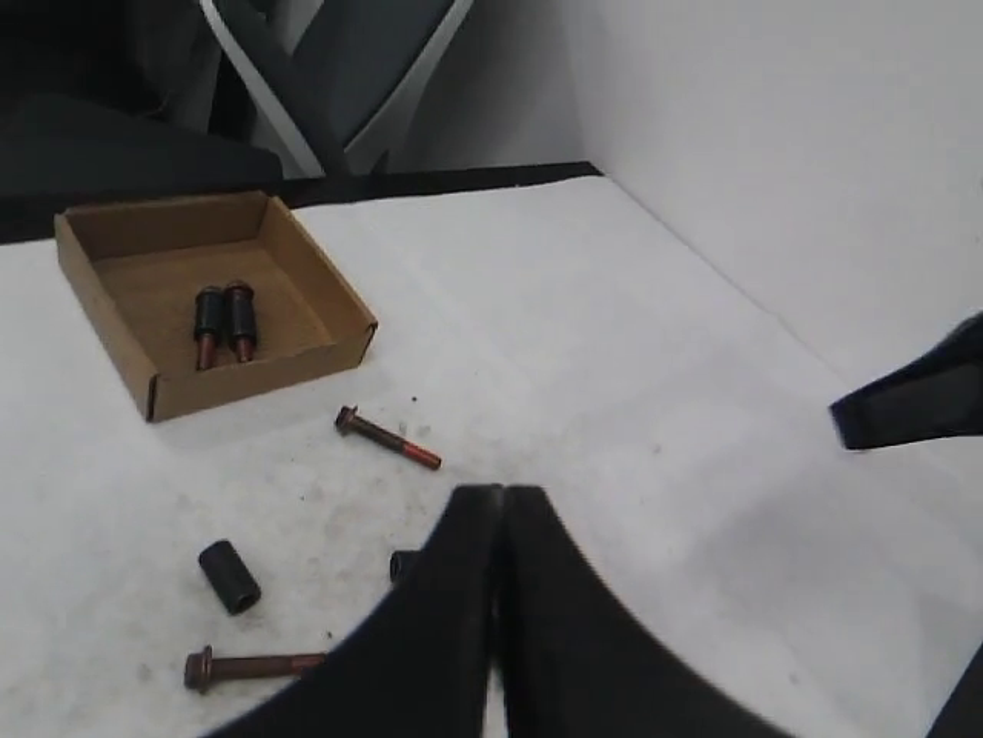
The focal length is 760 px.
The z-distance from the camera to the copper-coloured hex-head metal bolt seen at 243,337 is 50.6 centimetres.
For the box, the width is 15.8 centimetres.
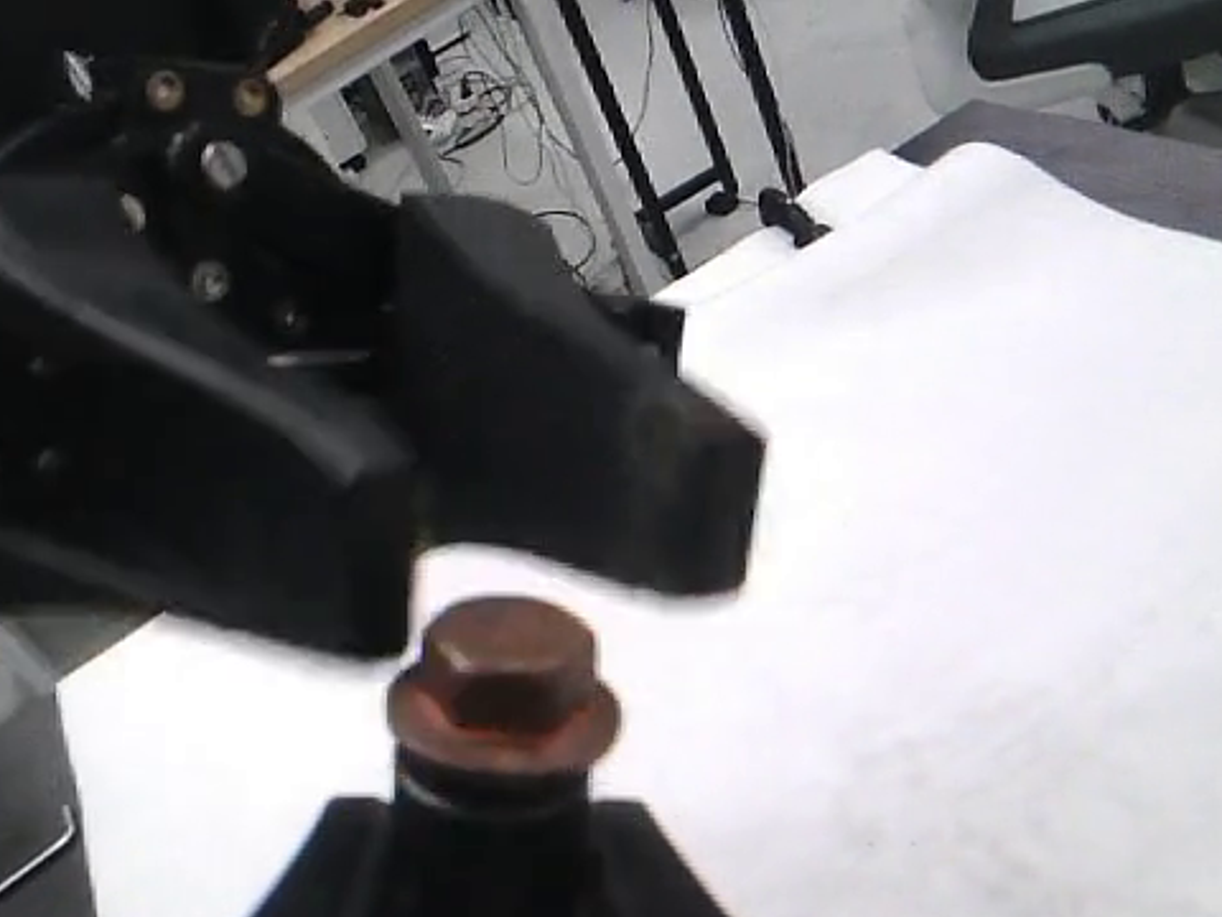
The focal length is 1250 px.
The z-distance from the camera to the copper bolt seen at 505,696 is 10.2 centimetres.
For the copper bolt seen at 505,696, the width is 1.8 centimetres.
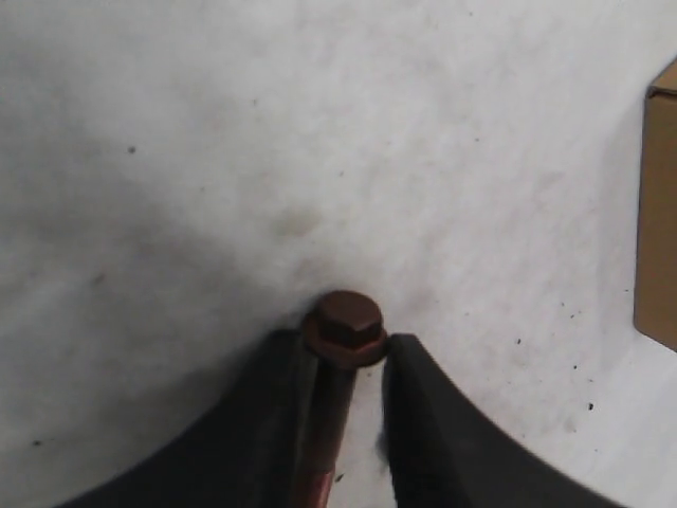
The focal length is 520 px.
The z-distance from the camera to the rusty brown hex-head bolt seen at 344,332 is 10.5 centimetres.
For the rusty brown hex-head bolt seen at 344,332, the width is 1.6 centimetres.
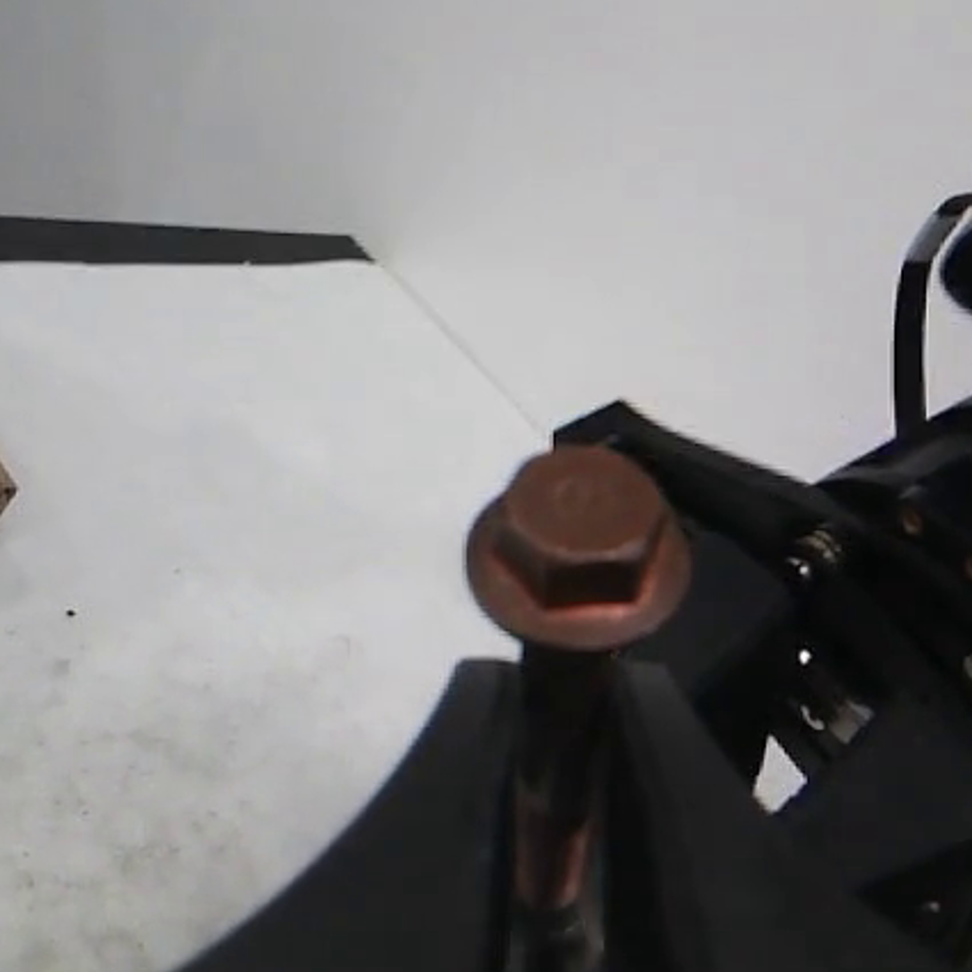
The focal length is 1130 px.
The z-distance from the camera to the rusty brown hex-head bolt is 9.4 centimetres.
